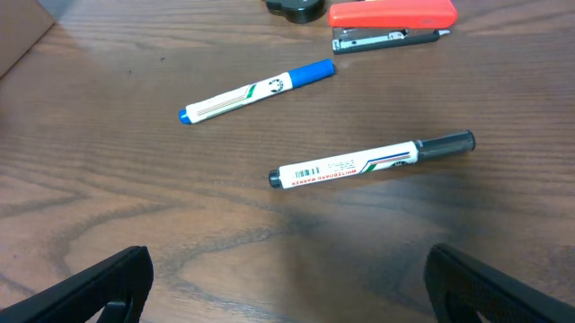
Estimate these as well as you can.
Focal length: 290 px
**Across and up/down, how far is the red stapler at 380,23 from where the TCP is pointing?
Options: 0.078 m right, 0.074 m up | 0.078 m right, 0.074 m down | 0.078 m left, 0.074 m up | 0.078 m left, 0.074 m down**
0.078 m right, 0.074 m up

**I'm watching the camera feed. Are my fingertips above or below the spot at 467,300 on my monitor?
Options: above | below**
above

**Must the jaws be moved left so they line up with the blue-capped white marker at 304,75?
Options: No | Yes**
No

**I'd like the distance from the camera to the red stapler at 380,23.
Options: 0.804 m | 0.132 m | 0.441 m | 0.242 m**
0.242 m

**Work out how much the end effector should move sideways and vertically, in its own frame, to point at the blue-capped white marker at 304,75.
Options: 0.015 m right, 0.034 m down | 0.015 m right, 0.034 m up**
0.015 m right, 0.034 m up

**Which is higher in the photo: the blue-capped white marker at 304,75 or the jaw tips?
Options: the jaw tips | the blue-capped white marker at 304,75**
the blue-capped white marker at 304,75

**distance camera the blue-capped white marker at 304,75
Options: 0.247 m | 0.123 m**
0.247 m

